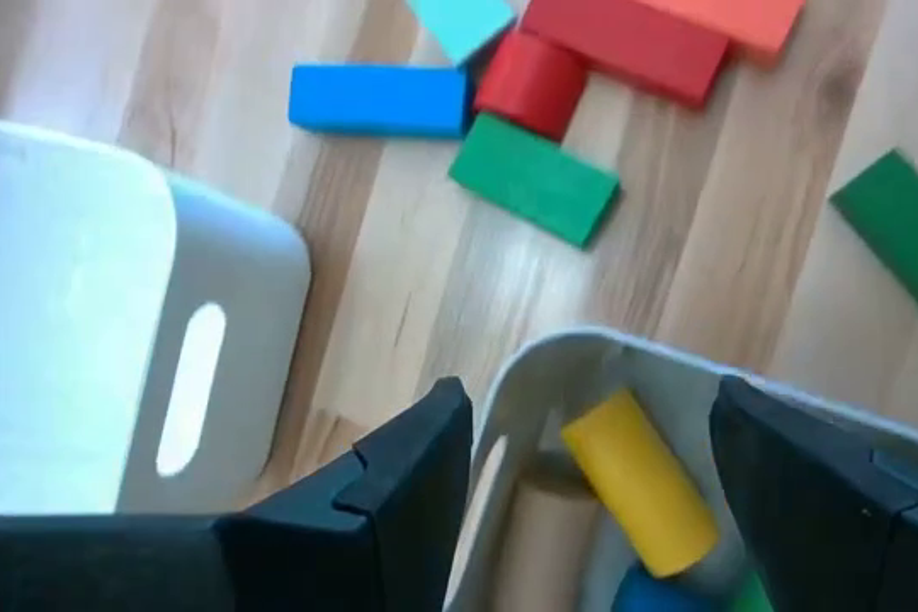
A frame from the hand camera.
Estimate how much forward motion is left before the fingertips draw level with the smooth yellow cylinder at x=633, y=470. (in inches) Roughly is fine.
2 inches

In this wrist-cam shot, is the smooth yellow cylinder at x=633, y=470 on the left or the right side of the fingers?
Right

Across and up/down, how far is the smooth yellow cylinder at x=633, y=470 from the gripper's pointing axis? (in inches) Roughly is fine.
Right 1 inch; down 2 inches

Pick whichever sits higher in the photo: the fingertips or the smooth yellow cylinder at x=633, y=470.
The fingertips

